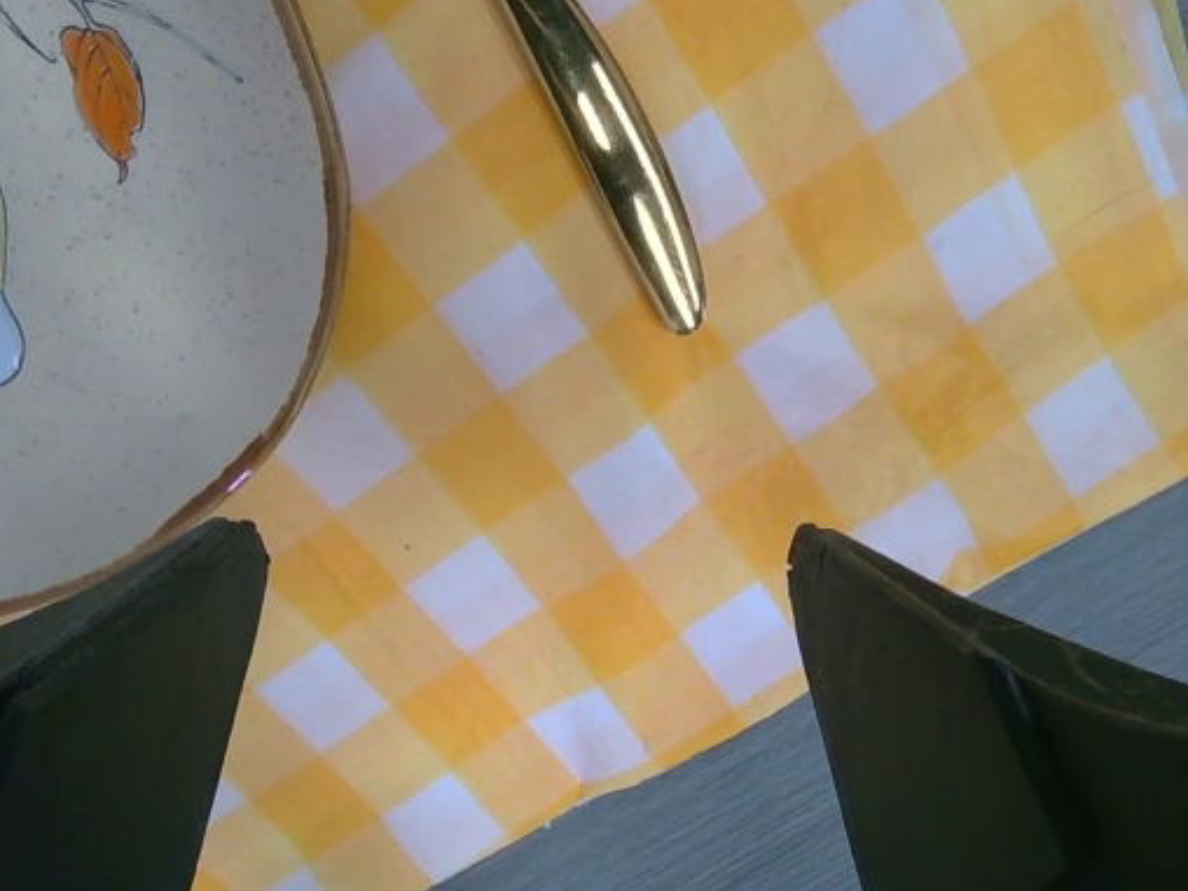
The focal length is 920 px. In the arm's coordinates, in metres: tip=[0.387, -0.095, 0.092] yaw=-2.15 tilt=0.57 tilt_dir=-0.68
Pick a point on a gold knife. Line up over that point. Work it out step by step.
Gold knife: at (597, 106)
Where the gripper would land: (507, 415)
Error right in the image ≈ 0.019 m
Error up in the image ≈ 0.069 m
Image right, in the arm's axes = (cos(yaw), sin(yaw)) = (cos(-2.15), sin(-2.15)) = (-0.547, -0.837)
Image up, in the arm's axes = (-sin(yaw), cos(yaw)) = (0.837, -0.547)
Move = error right × image right + error up × image up = 0.019 × (-0.547, -0.837) + 0.069 × (0.837, -0.547) = (0.047, -0.054) m
New position = tip + move = (0.387, -0.095) + (0.047, -0.054) = (0.434, -0.149) m
Length of the move = √(0.047² + (-0.054)²) = 0.072 m
Already lined up (within 0.02 m)? 0.072 ≥ 0.02, so no
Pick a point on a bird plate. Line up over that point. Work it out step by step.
Bird plate: at (71, 176)
Where the gripper would land: (507, 415)
Error right in the image ≈ -0.088 m
Error up in the image ≈ 0.055 m
Image right, in the arm's axes = (cos(yaw), sin(yaw)) = (cos(-2.15), sin(-2.15)) = (-0.547, -0.837)
Image up, in the arm's axes = (-sin(yaw), cos(yaw)) = (0.837, -0.547)
Move = error right × image right + error up × image up = -0.088 × (-0.547, -0.837) + 0.055 × (0.837, -0.547) = (0.094, 0.044) m
New position = tip + move = (0.387, -0.095) + (0.094, 0.044) = (0.481, -0.051) m
Length of the move = √(0.094² + 0.044²) = 0.104 m
Already lined up (within 0.02 m)? 0.104 ≥ 0.02, so no
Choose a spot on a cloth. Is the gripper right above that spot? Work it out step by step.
Cloth: at (992, 323)
Where the gripper would land: (507, 415)
Error right in the image ≈ 0.116 m
Error up in the image ≈ 0.021 m
Image right, in the arm's axes = (cos(yaw), sin(yaw)) = (cos(-2.15), sin(-2.15)) = (-0.547, -0.837)
Image up, in the arm's axes = (-sin(yaw), cos(yaw)) = (0.837, -0.547)
Move = error right × image right + error up × image up = 0.116 × (-0.547, -0.837) + 0.021 × (0.837, -0.547) = (-0.046, -0.109) m
New position = tip + move = (0.387, -0.095) + (-0.046, -0.109) = (0.341, -0.204) m
Length of the move = √((-0.046)² + (-0.109)²) = 0.118 m
Lined up (within 0.02 m)? 0.118 ≥ 0.02, so no
